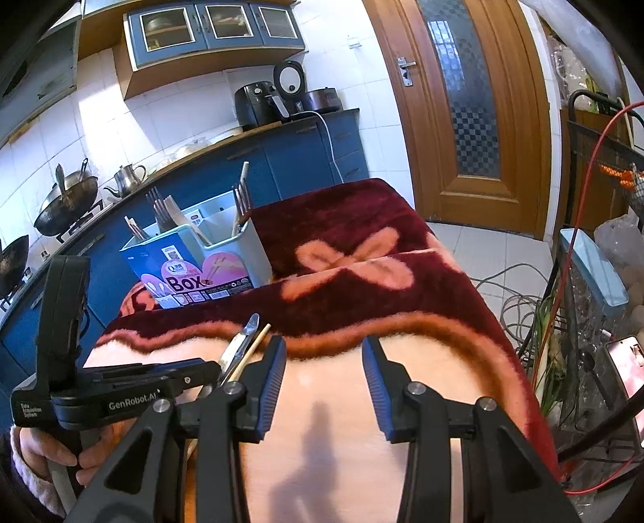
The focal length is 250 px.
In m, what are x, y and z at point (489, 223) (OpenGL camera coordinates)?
(0.975, 0.330, -1.181)

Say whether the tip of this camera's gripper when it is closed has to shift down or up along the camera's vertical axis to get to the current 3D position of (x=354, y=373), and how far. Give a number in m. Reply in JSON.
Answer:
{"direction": "down", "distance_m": 0.030}

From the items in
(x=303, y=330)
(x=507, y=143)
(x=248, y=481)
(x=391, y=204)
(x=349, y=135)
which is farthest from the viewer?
(x=349, y=135)

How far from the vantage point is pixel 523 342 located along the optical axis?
65.7 cm

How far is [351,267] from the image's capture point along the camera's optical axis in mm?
268

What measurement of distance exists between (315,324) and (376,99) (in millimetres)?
1466

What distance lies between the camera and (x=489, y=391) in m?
0.120

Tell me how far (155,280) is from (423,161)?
55.58 inches

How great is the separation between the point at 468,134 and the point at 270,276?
1297 mm

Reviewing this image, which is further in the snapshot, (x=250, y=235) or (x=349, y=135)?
(x=349, y=135)

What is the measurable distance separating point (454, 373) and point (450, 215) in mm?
1441

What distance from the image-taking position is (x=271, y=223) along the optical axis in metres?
0.456

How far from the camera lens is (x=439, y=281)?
0.694 ft

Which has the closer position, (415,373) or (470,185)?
(415,373)

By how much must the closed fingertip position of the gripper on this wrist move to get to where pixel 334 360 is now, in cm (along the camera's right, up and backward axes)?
(0.8, -2.5, -5.0)

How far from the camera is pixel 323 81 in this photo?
47.63 inches

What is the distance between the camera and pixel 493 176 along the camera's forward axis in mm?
1027

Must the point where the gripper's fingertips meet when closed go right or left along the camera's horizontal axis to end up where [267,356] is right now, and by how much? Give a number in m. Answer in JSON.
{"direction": "left", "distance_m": 0.025}

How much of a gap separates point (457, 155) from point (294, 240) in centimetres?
122.8

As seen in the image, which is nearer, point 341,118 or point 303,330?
point 303,330

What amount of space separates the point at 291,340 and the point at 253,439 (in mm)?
145

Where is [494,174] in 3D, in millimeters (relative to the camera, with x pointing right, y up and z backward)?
(937, 571, -1013)

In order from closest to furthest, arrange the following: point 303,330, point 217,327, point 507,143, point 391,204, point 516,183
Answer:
1. point 303,330
2. point 217,327
3. point 391,204
4. point 507,143
5. point 516,183

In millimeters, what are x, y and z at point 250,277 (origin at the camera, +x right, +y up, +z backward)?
(-87, 2, -288)

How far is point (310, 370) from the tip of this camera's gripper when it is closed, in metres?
0.060

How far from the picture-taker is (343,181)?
4.307ft

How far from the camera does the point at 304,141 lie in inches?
40.48
